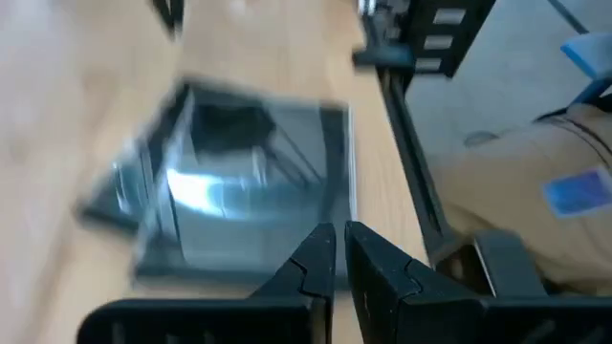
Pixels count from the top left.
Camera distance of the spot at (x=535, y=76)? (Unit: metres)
1.398 m.
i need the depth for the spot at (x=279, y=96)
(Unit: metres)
0.262 m.
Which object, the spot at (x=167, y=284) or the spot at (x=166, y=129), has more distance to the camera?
The spot at (x=166, y=129).
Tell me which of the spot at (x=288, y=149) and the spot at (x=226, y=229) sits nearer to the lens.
The spot at (x=226, y=229).
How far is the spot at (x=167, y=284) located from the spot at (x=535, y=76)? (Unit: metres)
1.734 m.
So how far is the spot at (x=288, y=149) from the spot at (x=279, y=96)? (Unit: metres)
0.063 m.
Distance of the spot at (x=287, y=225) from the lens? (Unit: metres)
0.189 m.
